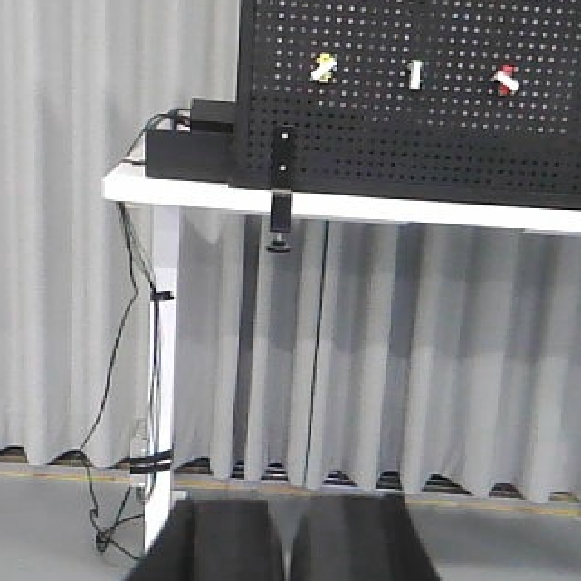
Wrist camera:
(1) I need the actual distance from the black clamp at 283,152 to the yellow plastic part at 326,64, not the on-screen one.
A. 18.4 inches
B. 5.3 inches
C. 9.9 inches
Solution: B
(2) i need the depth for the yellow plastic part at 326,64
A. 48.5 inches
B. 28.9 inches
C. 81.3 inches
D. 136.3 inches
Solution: A
